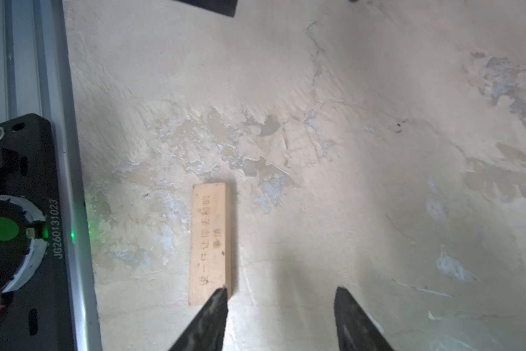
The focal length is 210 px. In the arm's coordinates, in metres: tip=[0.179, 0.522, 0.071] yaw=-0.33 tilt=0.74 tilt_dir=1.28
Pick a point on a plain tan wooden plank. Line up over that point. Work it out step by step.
Plain tan wooden plank: at (211, 204)
Spot straight below the gripper: (282, 283)
Gap right in the image ≈ -0.049 m
Gap up in the image ≈ 0.051 m
Image right, in the arm's axes = (cos(yaw), sin(yaw)) = (cos(-0.33), sin(-0.33)) = (0.946, -0.324)
Image up, in the arm's axes = (-sin(yaw), cos(yaw)) = (0.324, 0.946)
Move = gap right × image right + gap up × image up = -0.049 × (0.946, -0.324) + 0.051 × (0.324, 0.946) = (-0.030, 0.064) m
New position = tip + move = (0.179, 0.522) + (-0.030, 0.064) = (0.149, 0.586) m
Length of the move = √((-0.030)² + 0.064²) = 0.071 m
Already lined up (within 0.02 m)? 0.071 ≥ 0.02, so no
